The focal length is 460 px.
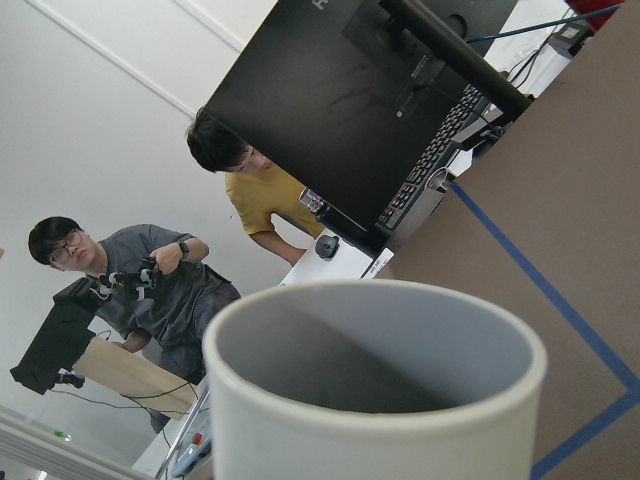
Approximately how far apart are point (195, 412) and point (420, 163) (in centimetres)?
96.3

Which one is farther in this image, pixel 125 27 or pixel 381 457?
pixel 125 27

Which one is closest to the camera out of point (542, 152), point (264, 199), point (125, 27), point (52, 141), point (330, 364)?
point (330, 364)

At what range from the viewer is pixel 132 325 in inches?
75.48

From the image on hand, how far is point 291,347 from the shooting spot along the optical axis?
14.6 cm

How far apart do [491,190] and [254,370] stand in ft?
1.671

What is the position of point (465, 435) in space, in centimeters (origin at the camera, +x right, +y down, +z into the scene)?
(2.7, 3.7, 8.6)

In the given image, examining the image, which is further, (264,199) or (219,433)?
(264,199)

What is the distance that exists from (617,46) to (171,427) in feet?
5.486

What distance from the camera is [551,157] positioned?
20.31 inches

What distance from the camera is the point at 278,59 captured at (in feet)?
2.168

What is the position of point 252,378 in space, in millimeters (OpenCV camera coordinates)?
(-20, 41, 136)

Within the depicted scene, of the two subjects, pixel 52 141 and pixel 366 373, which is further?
pixel 52 141

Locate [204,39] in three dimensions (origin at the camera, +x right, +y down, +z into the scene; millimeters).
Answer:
(-586, -1000, 2323)

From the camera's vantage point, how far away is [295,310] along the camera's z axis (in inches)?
5.76

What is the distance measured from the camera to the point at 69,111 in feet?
7.979

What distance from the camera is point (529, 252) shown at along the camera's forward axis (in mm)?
461

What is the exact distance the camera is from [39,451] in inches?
31.76

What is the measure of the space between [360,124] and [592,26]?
14.14 inches

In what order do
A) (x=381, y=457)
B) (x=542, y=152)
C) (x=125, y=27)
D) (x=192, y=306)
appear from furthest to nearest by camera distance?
(x=125, y=27) → (x=192, y=306) → (x=542, y=152) → (x=381, y=457)

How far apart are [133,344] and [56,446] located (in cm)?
112.0

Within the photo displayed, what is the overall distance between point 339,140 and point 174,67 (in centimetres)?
197.0

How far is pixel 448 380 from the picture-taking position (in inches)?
5.61
